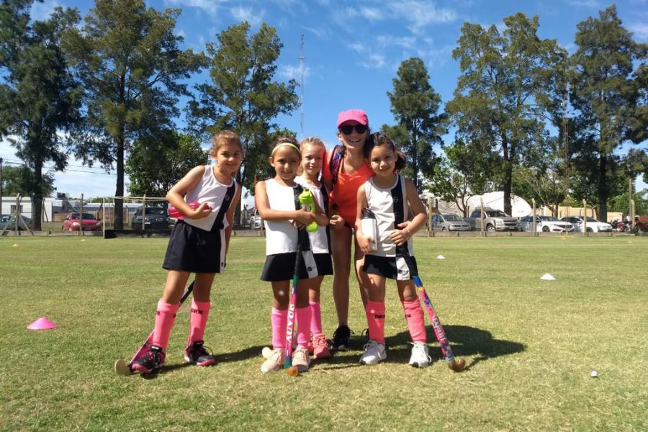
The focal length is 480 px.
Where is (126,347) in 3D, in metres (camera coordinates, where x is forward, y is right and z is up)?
(4.01, -1.64, -1.09)

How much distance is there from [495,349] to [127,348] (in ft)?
9.85

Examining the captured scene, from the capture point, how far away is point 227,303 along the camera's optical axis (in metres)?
6.04

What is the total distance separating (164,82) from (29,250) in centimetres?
2209

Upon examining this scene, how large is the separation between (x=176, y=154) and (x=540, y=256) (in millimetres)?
44553

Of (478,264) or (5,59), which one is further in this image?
(5,59)

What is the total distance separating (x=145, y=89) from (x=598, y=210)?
36350 mm

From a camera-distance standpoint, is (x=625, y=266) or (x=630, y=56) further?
(x=630, y=56)

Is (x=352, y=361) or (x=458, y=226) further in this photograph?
(x=458, y=226)

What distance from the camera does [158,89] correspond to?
33.7 metres

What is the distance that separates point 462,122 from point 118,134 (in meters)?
26.9

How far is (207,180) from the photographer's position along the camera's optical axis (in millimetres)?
3854

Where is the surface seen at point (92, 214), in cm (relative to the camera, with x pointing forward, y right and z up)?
(3294, -1576, 7)

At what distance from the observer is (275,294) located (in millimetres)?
3773

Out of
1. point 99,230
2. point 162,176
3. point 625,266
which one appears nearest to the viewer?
point 625,266

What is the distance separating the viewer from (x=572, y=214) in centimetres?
7338

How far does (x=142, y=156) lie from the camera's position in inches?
1337

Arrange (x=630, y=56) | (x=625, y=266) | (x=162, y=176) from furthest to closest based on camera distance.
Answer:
(x=162, y=176) → (x=630, y=56) → (x=625, y=266)

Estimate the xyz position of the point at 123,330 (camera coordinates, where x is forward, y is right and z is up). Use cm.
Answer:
(458, -190, -109)

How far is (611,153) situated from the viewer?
1554 inches

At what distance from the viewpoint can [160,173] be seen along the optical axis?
5506 cm

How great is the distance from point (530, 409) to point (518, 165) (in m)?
41.1

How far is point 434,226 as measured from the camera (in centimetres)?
3578
